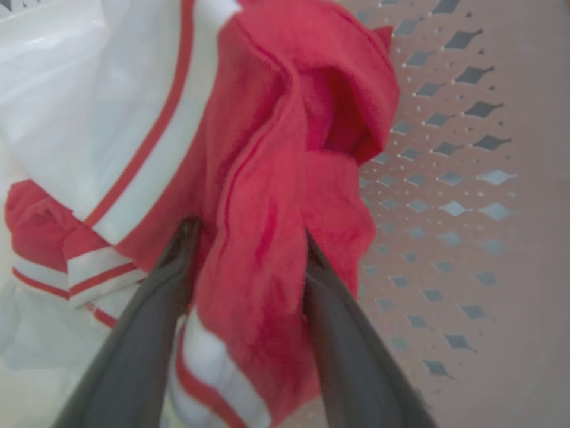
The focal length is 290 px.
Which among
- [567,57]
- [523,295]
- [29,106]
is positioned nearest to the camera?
[567,57]

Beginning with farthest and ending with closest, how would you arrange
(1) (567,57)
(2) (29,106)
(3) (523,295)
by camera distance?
(2) (29,106) > (3) (523,295) > (1) (567,57)

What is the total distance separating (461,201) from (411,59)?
5.9 cm

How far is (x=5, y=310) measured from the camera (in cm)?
13.0

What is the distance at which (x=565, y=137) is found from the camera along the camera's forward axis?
0.09 meters

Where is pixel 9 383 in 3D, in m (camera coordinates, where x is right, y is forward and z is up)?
(-0.140, 0.129, -0.087)

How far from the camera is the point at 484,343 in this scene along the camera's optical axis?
4.14 inches

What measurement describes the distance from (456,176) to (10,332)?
0.22m

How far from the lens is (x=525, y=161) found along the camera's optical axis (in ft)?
0.33

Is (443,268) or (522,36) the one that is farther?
(443,268)

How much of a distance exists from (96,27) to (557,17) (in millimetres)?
181

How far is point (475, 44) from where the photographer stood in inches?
3.82

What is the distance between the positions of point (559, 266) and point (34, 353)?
222 mm

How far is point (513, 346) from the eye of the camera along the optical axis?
0.10 metres

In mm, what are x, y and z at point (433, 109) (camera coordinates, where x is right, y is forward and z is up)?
(57, 117, 41)

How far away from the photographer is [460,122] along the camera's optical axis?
0.11 meters

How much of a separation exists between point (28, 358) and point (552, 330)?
0.22 metres

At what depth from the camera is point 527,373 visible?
0.307ft

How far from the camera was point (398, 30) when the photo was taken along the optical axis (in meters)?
0.11

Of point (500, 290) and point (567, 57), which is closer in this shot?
point (567, 57)

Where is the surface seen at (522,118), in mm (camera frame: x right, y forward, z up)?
(75, 97, 30)

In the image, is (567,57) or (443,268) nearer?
(567,57)

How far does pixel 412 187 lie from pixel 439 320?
0.185 ft
